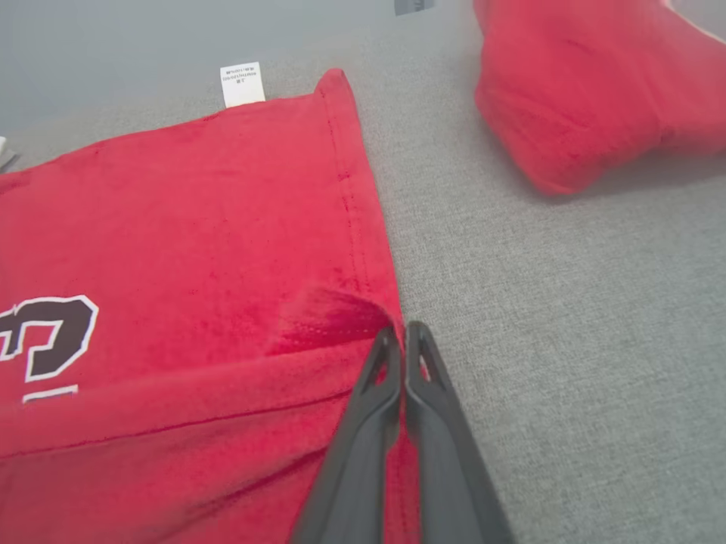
1. Relative to the camera, is the point at (61,406) farther off than the point at (207,100)?
No.
2. Give the 3D distance separating the point at (204,316) and the point at (179,109). A rough figure will do.
~206 millimeters.
3. Quick one: depth of the point at (32,505)? A rough figure will do.
~137 millimeters.
4. Need to know the nearer one: the point at (179,109) or the point at (632,353).
The point at (632,353).
5. Which of the point at (204,316) and the point at (572,389) is at the greater distance from the camera?
The point at (204,316).
